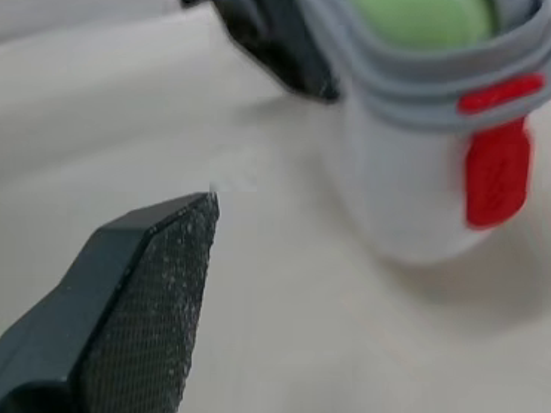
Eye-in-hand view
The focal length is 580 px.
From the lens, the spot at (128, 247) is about 7.5 centimetres away.
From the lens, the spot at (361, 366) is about 15.4 centimetres away.
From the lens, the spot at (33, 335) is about 6.5 centimetres away.
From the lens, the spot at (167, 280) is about 8.1 centimetres away.
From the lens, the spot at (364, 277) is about 17.2 centimetres away.
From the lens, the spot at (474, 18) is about 10.2 centimetres away.
